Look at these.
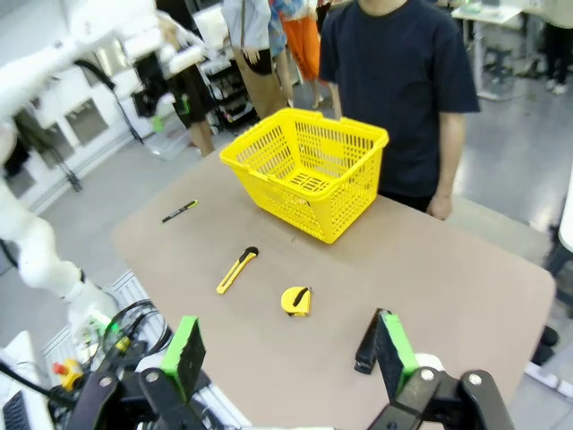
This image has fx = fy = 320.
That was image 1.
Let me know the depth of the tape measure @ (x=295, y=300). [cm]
Roughly 64.1 centimetres.

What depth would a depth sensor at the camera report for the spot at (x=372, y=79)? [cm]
Roughly 77.7 centimetres.

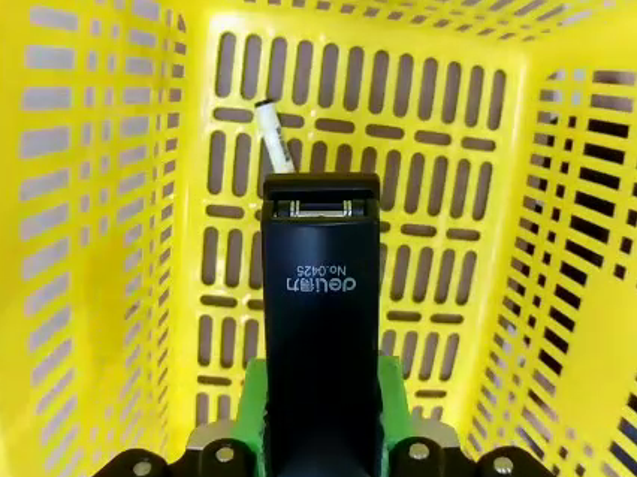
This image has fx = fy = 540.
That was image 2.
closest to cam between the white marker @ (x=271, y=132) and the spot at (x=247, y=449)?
The spot at (x=247, y=449).

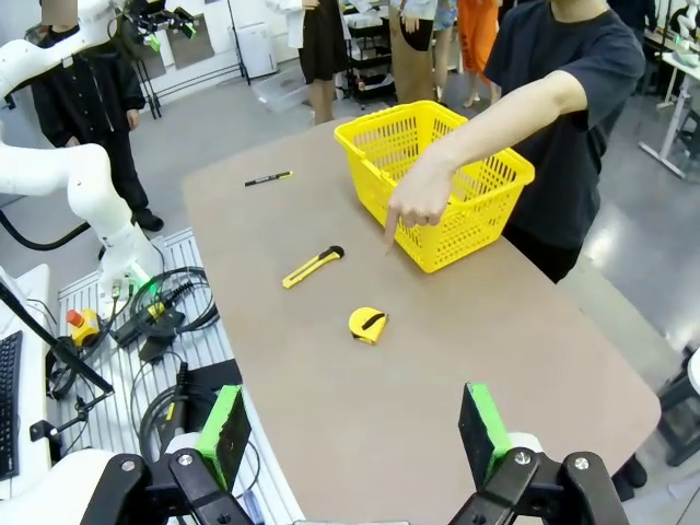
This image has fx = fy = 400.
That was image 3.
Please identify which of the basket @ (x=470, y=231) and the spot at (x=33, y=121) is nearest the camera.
The basket @ (x=470, y=231).

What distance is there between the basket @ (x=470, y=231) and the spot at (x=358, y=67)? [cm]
Roughly 273.5 centimetres.

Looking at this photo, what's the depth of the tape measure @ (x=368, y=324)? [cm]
Roughly 67.3 centimetres.

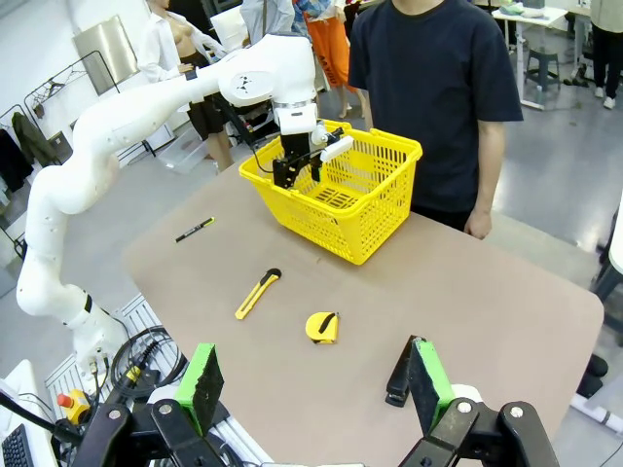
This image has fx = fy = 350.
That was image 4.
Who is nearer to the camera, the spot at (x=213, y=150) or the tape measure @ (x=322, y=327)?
The tape measure @ (x=322, y=327).

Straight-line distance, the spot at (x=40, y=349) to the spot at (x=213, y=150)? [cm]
Roughly 209.4 centimetres.

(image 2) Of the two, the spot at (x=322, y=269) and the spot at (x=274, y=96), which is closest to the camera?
The spot at (x=322, y=269).

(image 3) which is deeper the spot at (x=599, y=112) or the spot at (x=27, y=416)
The spot at (x=27, y=416).

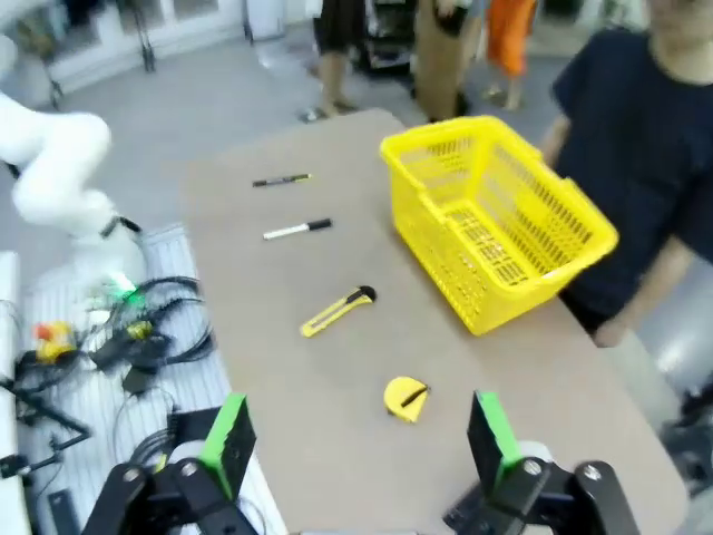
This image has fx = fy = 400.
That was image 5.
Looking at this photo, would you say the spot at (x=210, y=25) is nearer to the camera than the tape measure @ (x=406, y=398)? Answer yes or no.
No.

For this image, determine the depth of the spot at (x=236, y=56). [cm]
Roughly 323.0 centimetres.

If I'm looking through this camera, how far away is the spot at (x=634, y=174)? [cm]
Roughly 60.6 centimetres.

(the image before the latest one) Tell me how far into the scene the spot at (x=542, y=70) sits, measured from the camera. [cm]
Roughly 261.5 centimetres.

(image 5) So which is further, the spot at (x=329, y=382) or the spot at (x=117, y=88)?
The spot at (x=117, y=88).

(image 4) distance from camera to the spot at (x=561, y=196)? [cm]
Roughly 187.4 centimetres.

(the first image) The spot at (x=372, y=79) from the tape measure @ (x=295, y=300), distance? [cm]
Roughly 58.6 centimetres.

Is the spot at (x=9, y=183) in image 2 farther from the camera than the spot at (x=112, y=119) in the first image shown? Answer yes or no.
No.

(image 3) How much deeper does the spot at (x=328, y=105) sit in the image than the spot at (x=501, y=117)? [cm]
Roughly 206.2 centimetres.

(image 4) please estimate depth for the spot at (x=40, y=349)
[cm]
Roughly 206.0 centimetres.

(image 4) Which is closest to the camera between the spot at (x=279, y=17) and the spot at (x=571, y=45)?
The spot at (x=279, y=17).

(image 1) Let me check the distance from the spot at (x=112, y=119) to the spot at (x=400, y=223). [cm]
Roughly 420.4 centimetres.

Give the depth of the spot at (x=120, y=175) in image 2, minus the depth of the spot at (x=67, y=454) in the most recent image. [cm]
-41.3 centimetres.

